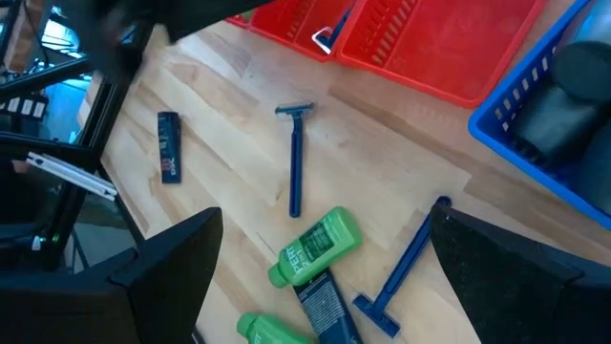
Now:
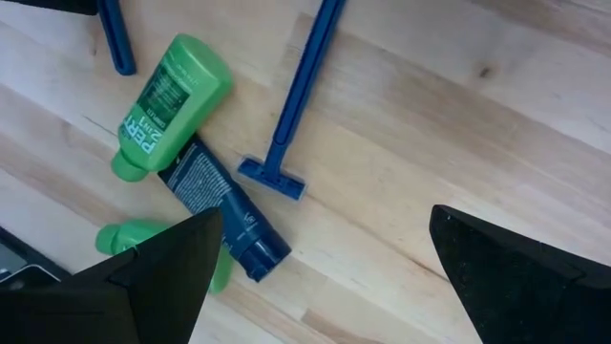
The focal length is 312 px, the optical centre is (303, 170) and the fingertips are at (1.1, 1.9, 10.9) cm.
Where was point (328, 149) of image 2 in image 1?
[423, 306]
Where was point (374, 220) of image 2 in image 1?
out of view
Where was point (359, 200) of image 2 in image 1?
out of view
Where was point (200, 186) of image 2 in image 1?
[322, 305]
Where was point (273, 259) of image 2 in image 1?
out of view
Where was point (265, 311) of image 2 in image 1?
out of view
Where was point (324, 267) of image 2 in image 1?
out of view
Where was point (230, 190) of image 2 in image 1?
[344, 315]
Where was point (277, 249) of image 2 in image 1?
out of view
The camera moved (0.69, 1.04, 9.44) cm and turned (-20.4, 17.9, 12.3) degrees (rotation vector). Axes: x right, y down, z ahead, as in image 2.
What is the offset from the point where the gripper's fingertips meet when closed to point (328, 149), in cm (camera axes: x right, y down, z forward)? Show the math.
In image 1: (423, 306)
Lens distortion: small
With the camera's turn undone = (423, 306) rotated by (20.4, -17.9, -12.3) degrees = (327, 168)
Parallax in y = 168 - 149 = 19 px
Pixels from centre = 168 - 170 = -2 px
Depth = (focal length · move down - pixels from centre · move ahead) / parallax = (312 · 1.04 - (-2) · 9.44) / 19 = (324.48 - (-18.88)) / 19 = 343.36 / 19 = 18.1 cm
Right of the camera = (x - centre x) · depth / focal length = (328 - 303) · 18.1 / 312 = 1.5 cm
Down from the camera = (y - centre y) · depth / focal length = (149 - 170) · 18.1 / 312 = -1.2 cm
Offset = (right, down, depth) - fingertips = (1.5, -1.2, 18.1) - (1.1, 1.9, 10.9) = (0.4, -3.1, 7.2) cm
Is that point where the fingertips would close? no
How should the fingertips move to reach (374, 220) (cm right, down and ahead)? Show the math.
In image 1: out of view, so can't triangulate
Estimated depth ≈ 17.8 cm
Right of the camera = (x - centre x) · depth / focal length = (374 - 303) · 17.8 / 312 = 4.1 cm
Down from the camera = (y - centre y) · depth / focal length = (220 - 170) · 17.8 / 312 = 2.9 cm
Offset = (right, down, depth) - fingertips = (4.1, 2.9, 17.8) - (1.1, 1.9, 10.9) = (3.0, 1.0, 6.9) cm
Is that point where the fingertips would close? no
